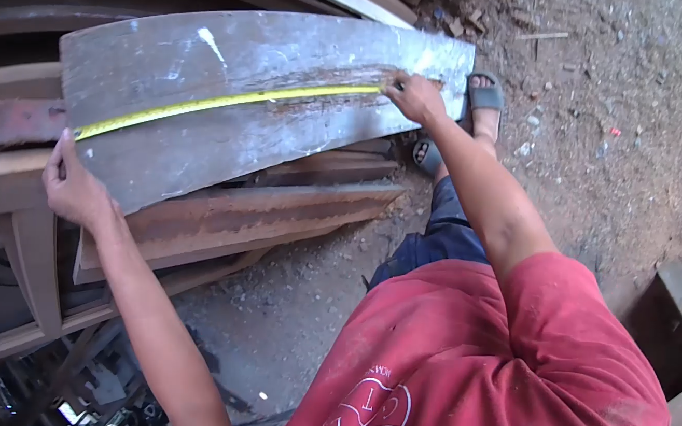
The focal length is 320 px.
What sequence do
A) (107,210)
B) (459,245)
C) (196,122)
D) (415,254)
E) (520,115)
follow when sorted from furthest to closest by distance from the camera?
(520,115) → (415,254) → (459,245) → (196,122) → (107,210)

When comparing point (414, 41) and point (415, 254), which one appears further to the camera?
point (414, 41)

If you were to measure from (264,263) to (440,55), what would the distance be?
1.489m

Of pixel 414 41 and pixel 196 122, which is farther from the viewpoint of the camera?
pixel 414 41

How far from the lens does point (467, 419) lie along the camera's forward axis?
0.563 ft

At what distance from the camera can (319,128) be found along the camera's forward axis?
0.625 metres

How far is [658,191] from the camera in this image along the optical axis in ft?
2.734

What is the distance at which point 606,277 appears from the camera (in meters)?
1.080

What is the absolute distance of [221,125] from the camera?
472 mm

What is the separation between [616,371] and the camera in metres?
0.133

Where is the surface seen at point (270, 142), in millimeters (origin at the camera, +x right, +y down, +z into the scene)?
(-127, -126, 556)

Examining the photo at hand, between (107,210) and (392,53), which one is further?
(392,53)

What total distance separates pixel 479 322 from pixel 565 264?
6.43 inches

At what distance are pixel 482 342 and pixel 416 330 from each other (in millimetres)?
95

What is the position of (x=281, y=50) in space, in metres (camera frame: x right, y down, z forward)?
(-0.105, -0.271, 0.482)

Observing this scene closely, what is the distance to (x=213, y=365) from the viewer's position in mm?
2934

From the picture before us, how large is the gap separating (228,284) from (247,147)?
1777 mm

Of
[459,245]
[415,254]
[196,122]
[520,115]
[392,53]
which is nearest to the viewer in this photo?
[196,122]

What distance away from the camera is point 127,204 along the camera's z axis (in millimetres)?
403

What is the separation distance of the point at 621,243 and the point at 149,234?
5.459 ft

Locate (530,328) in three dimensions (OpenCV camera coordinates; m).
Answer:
(0.159, 0.100, 0.225)

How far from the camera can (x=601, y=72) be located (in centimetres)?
78.3

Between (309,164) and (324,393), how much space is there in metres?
0.629
